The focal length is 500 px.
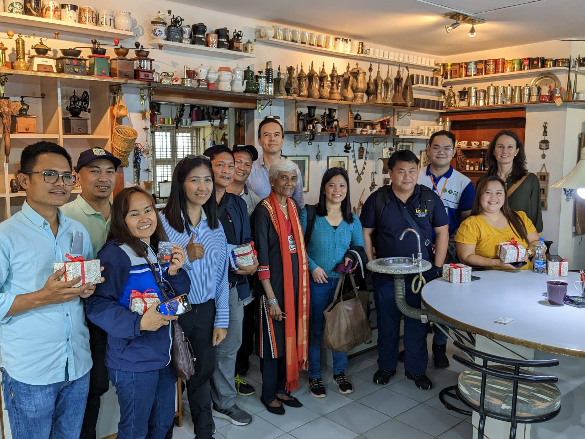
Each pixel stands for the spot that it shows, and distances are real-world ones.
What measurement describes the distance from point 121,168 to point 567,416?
3527mm

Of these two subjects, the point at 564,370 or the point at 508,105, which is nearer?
the point at 564,370

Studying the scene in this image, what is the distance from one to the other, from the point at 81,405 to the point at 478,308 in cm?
187

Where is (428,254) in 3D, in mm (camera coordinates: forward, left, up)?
(3419, -939, -239)

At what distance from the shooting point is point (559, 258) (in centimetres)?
319

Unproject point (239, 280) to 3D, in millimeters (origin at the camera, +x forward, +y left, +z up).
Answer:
(2912, 310, -359)

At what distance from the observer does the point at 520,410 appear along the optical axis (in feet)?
7.09

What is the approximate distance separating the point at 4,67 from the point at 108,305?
2.27 m

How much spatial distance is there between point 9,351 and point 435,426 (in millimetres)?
2357

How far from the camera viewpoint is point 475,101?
6.61m

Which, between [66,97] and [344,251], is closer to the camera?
[344,251]

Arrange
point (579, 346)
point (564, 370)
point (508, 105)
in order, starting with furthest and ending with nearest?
point (508, 105) > point (564, 370) > point (579, 346)

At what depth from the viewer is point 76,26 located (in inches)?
145

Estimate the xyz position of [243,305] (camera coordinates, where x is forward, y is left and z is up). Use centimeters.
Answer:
(300, 30, -52)

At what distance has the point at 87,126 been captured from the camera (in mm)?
3857

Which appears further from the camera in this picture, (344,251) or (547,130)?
(547,130)

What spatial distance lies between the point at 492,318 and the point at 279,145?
1.92 m

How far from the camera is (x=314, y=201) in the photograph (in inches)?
231

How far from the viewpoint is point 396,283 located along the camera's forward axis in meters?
3.24

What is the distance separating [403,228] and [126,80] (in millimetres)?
2365

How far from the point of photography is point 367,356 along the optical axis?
4065 millimetres

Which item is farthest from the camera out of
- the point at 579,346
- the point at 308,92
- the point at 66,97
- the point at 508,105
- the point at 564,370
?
the point at 508,105

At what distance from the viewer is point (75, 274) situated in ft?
5.89
